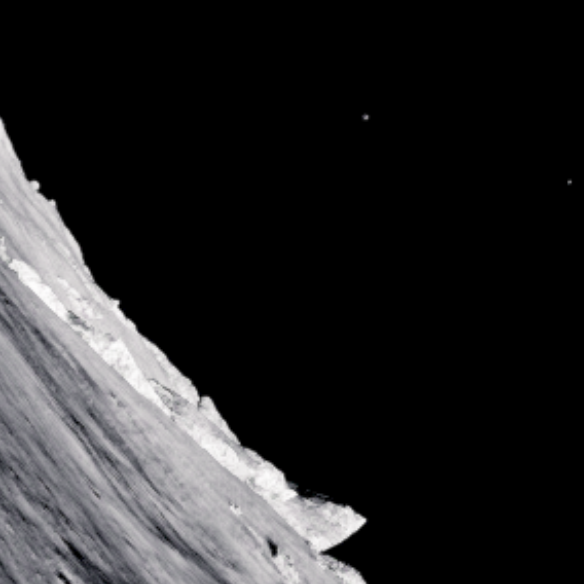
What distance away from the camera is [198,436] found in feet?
143

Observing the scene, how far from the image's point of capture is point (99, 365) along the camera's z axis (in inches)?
1393

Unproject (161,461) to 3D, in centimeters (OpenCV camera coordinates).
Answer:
(-662, 854, 3142)

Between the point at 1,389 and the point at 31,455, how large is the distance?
225 cm

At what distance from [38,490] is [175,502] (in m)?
17.7

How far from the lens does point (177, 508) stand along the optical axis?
90.4ft

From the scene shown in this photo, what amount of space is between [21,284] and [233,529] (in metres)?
17.5

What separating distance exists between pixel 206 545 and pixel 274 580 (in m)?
7.75

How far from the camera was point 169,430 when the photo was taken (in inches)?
1492

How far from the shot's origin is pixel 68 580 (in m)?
9.41

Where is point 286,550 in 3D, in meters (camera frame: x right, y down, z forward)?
(-0.48, 16.53, 40.55)

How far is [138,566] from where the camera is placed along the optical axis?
48.6ft

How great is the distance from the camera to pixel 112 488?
18.9 meters

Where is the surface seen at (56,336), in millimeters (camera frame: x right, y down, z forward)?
(-11639, 2213, 30787)

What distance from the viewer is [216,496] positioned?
1415 inches

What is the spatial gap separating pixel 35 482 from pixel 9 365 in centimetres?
627

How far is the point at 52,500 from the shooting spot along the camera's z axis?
11.7 metres
